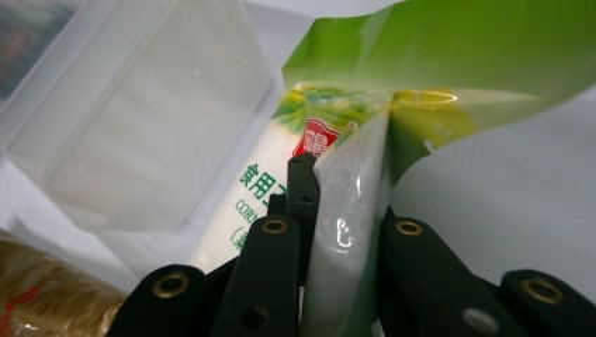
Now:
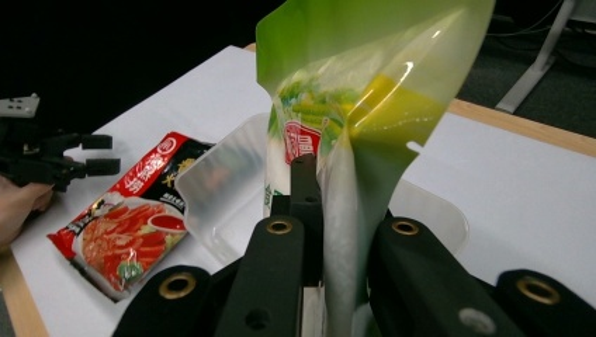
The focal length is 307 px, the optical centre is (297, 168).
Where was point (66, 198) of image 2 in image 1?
out of view
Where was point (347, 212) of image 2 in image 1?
moved
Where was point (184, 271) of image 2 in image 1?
on the gripper
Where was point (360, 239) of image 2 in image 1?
moved
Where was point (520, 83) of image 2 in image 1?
out of view
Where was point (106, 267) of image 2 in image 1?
out of view
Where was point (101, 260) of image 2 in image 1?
out of view
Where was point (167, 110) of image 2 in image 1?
out of view
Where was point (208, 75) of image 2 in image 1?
out of view
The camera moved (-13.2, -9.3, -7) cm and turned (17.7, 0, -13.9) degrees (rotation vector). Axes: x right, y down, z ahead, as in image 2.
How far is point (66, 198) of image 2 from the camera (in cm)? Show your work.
Same point in image 1: out of view, so can't triangulate
Depth by eye ≈ 44.1 cm
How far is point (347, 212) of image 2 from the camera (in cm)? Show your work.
Same point in image 1: it moved, so can't triangulate
Depth by eye ≈ 7.1 cm
